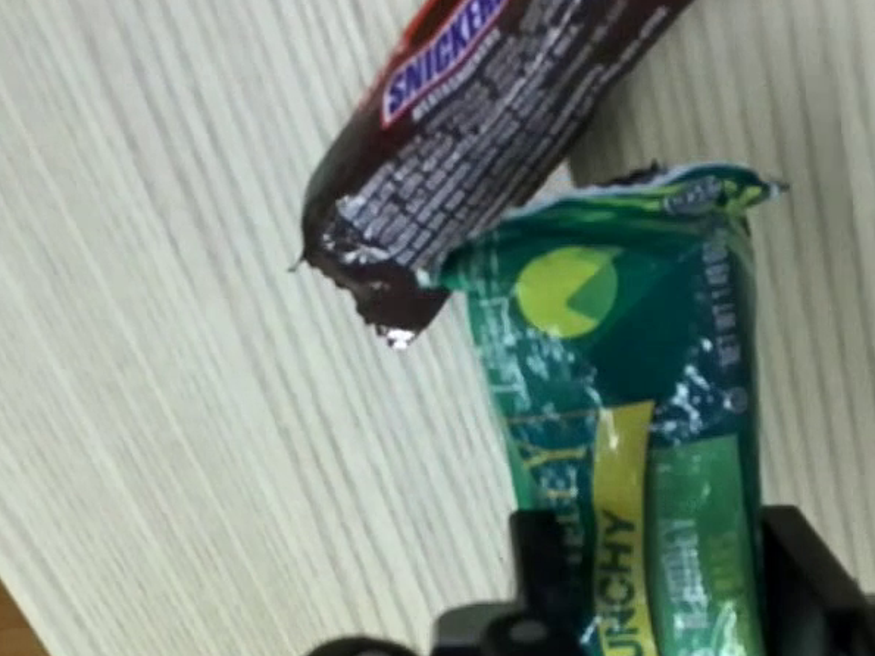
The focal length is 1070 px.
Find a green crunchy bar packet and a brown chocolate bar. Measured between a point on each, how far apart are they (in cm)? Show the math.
Green crunchy bar packet: pixel (606, 281), depth ≈ 14.0 cm
Brown chocolate bar: pixel (541, 21), depth ≈ 15.8 cm
Difference across the image ≈ 4.2 cm
Depth difference = 15.8 - 14.0 = 1.8 cm
Total distance = sqrt(difference across the image^2 + depth difference^2) = sqrt(4.2^2 + 1.8^2) = 4.6 cm
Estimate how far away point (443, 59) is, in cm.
17.6
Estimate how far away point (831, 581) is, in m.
0.141
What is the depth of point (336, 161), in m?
0.187
